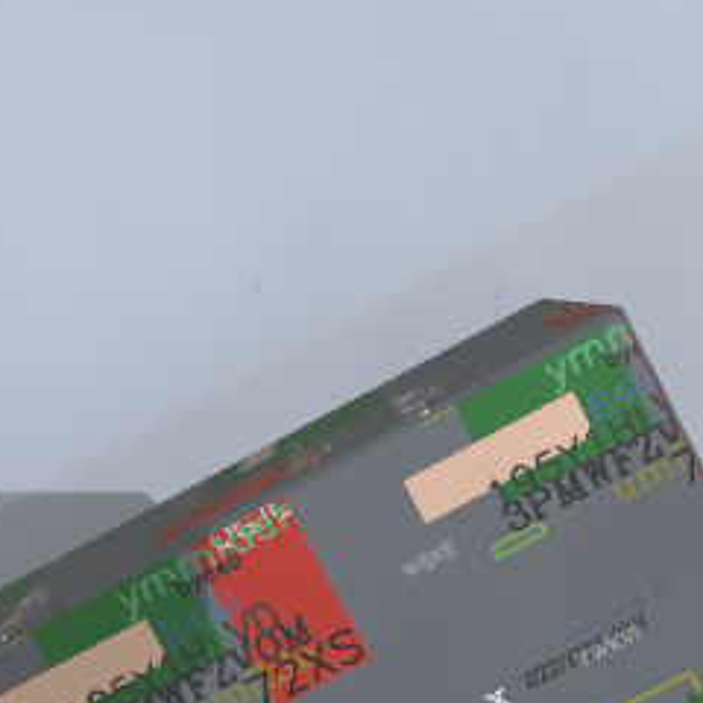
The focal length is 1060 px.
Of point column 414, row 519 and point column 563, row 191, which lies nearer to the camera? Answer in a sentence.
Answer:
Point column 414, row 519 is the nearer one.
Work out how far point column 241, row 437 is from the camera's viewpoint. Answer in a sentence.
Answer:
It's about 15.1 centimeters away.
How far into the scene is point column 51, row 159, counting from the camera? Answer in a sentence.
Answer:
Its depth is about 14.6 centimeters.
